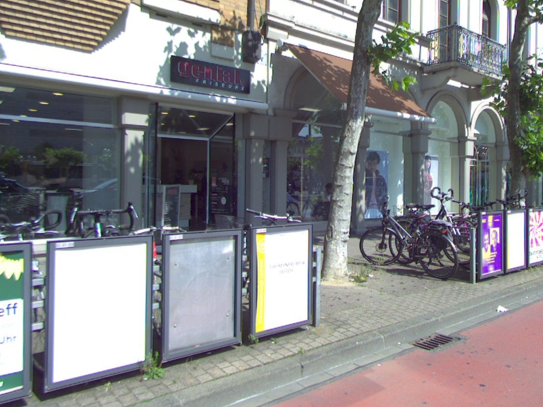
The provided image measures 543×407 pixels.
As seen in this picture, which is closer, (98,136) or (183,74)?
(183,74)

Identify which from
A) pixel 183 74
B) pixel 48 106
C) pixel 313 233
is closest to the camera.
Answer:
pixel 313 233

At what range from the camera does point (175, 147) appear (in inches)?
793

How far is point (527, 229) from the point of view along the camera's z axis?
6.88 meters

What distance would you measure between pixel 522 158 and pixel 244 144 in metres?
6.20

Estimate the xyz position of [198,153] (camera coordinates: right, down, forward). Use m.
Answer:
(-2.88, -1.95, 18.31)

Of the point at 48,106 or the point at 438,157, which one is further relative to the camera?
the point at 438,157

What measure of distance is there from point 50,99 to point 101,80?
4.61 metres

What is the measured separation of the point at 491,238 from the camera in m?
6.28

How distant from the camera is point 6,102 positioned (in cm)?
1171

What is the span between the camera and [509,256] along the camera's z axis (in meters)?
6.56

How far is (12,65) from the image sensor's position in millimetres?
6624

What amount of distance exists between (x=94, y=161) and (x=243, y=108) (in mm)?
3018

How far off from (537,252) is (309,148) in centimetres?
652

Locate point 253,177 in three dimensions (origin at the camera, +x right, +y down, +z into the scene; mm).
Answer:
(-348, -511, 9229)

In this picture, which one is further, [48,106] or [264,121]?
[48,106]

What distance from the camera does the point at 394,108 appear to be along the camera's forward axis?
337 inches

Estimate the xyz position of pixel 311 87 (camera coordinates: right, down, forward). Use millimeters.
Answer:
(981, -2693, 10684)

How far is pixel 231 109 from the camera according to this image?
29.2 feet

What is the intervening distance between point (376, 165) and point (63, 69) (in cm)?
814

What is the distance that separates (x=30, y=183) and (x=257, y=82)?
16.2 feet

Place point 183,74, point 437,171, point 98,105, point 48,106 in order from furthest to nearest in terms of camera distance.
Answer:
point 437,171
point 48,106
point 98,105
point 183,74

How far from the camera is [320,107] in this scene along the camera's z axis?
10950 mm
